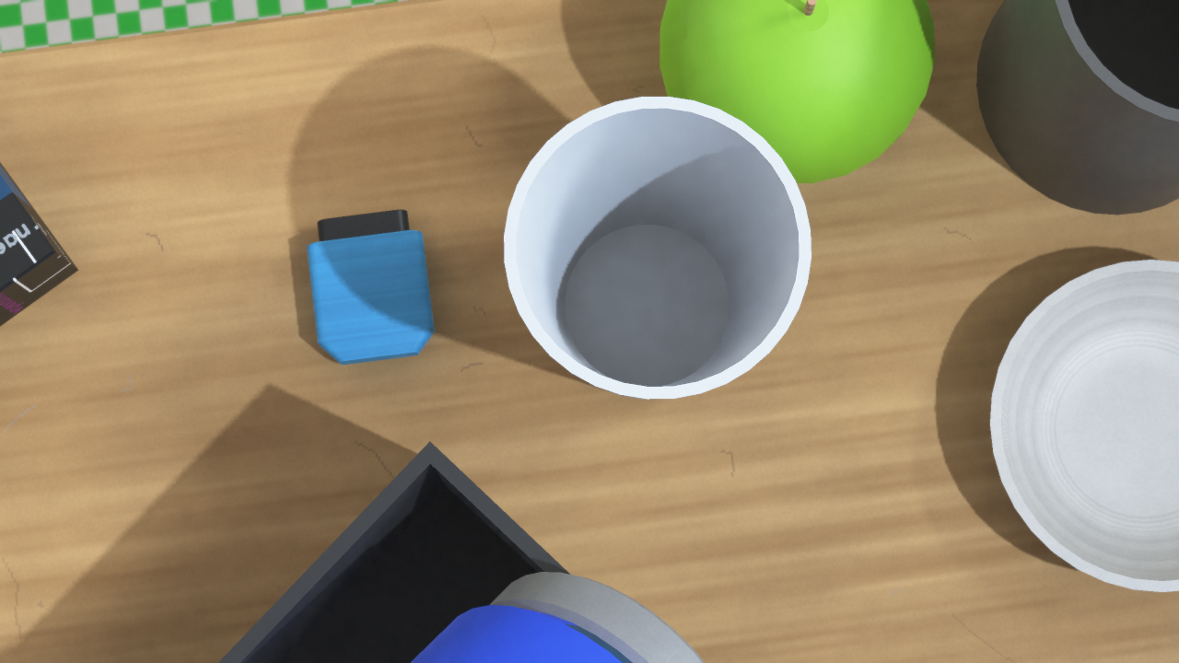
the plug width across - 33 mm.
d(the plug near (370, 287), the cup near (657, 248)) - 82 mm.
